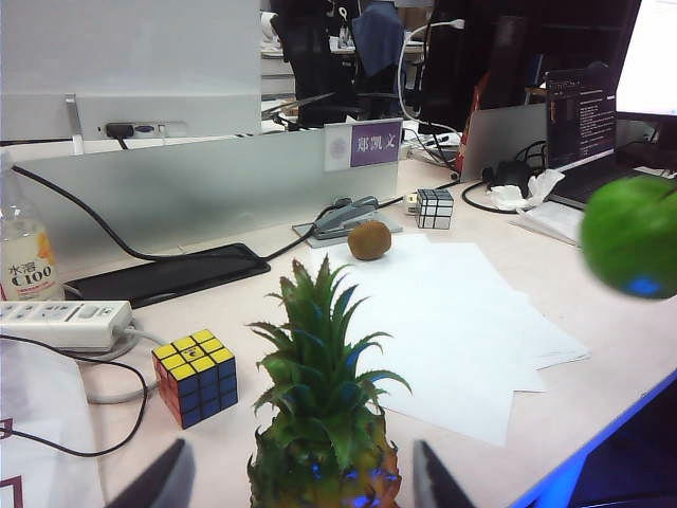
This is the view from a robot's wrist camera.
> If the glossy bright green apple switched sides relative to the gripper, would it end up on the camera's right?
No
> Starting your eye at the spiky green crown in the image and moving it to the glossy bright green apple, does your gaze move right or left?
Right
